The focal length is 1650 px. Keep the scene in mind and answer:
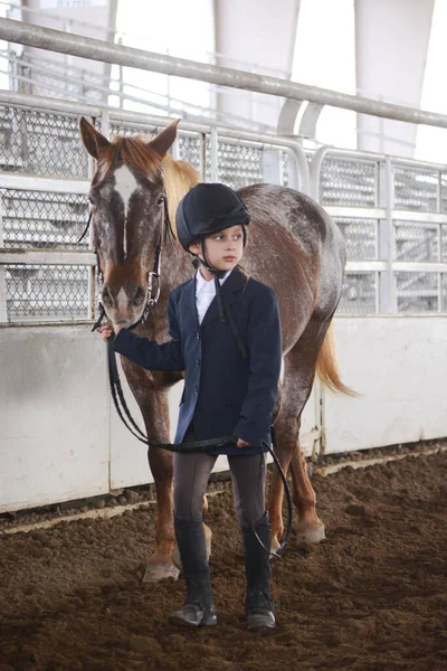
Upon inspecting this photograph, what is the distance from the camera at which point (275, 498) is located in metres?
7.34

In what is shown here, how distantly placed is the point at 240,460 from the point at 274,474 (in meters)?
2.57

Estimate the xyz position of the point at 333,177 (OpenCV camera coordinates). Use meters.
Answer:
(0.74, -1.06, 11.12)

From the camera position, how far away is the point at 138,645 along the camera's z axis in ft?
15.3

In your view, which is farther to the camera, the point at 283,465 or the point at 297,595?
the point at 283,465

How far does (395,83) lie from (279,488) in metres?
25.7

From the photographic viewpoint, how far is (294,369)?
7.80 meters

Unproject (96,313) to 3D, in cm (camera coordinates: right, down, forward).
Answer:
(-64, -11, 833)

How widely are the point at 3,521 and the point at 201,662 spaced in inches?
120

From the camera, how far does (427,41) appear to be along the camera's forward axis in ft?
103

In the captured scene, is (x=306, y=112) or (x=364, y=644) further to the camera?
(x=306, y=112)

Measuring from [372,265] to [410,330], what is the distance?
22.1 inches

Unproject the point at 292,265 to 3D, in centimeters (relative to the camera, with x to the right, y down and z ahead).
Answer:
(30, -31, 723)

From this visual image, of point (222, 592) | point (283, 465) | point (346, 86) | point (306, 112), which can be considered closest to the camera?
point (222, 592)

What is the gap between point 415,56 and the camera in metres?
31.6

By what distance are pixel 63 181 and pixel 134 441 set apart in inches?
54.8

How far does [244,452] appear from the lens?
493cm

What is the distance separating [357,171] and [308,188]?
1396 mm

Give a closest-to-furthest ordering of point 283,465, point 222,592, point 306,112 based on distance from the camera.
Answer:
point 222,592 < point 283,465 < point 306,112

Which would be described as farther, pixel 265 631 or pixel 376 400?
pixel 376 400

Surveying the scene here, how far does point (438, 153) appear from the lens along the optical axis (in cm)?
3075

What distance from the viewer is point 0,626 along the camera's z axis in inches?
203

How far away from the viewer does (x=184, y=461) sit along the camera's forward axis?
16.4 ft
